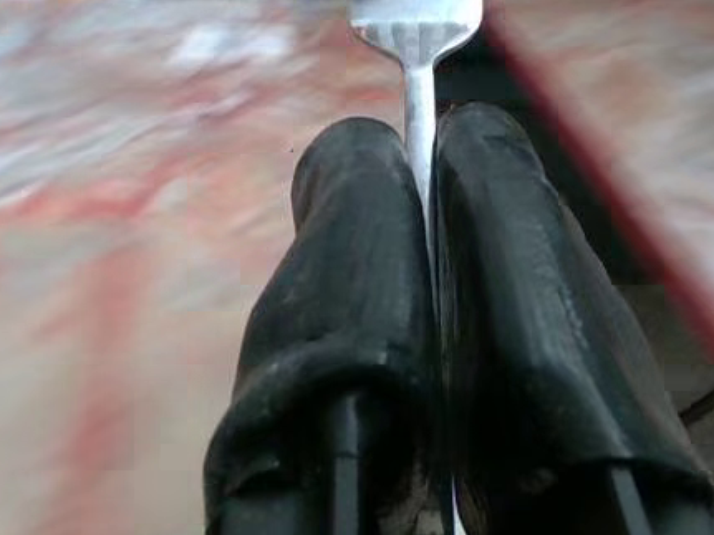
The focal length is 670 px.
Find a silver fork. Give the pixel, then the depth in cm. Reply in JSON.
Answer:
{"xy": [416, 4], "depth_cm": 11.0}

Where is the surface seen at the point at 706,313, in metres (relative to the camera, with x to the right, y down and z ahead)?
(0.166, 0.022, 0.309)

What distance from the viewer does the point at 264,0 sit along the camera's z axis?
0.877 meters

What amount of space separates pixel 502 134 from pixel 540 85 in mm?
510

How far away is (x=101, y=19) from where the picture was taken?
31.87 inches

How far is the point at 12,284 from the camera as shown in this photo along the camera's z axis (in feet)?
1.105

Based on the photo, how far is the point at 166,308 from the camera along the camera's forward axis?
32.0 centimetres

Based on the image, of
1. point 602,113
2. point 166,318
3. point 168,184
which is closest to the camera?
point 166,318

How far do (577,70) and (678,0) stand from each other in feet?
1.344

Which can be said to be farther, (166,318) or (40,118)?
(40,118)

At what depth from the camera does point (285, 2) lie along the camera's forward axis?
86.9 cm

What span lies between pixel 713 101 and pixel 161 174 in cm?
44.2

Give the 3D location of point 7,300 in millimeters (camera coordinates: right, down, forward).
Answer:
(-165, 15, 326)

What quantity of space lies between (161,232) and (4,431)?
14.4 cm

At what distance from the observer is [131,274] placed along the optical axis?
34.4 centimetres

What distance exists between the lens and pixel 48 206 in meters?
0.400

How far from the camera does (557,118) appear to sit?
20.02 inches

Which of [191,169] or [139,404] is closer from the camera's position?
[139,404]
